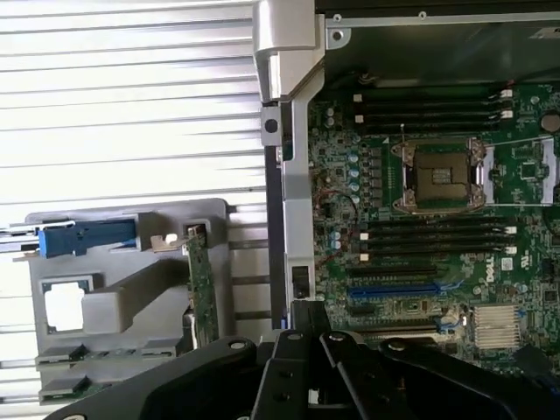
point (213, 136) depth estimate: 368 mm
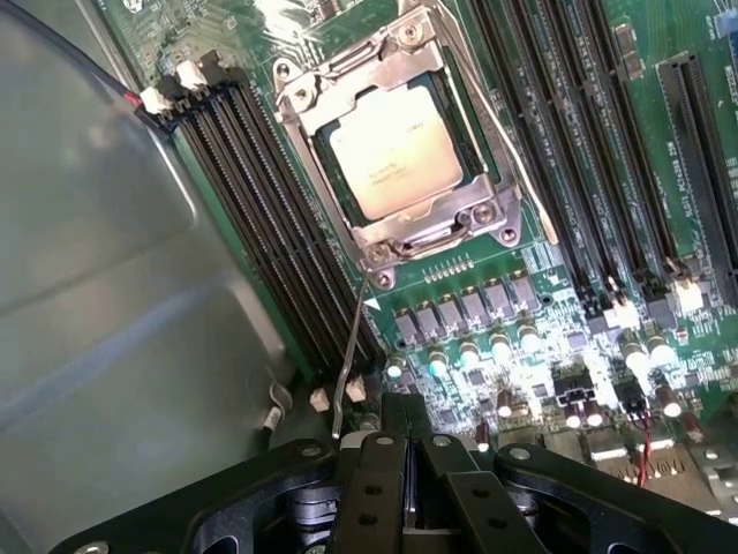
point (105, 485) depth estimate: 134 mm
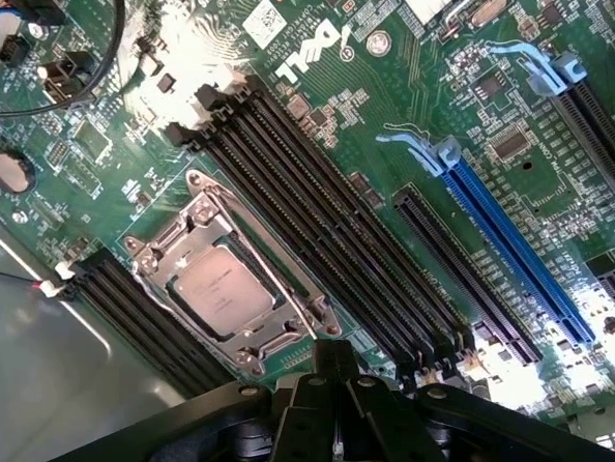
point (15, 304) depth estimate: 212 mm
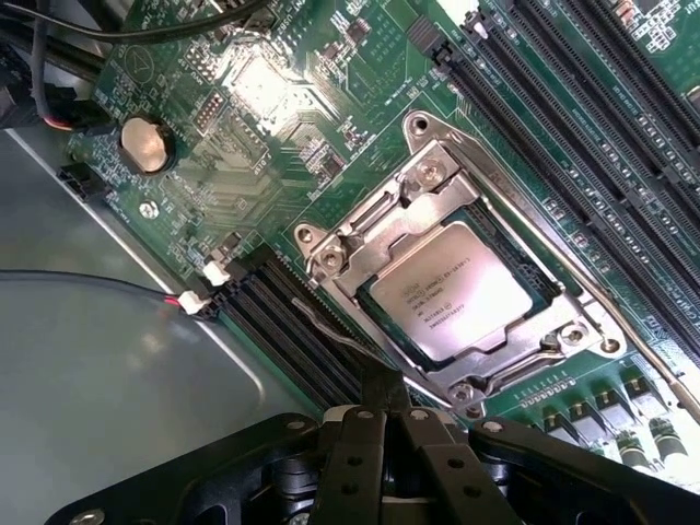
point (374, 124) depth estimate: 137 mm
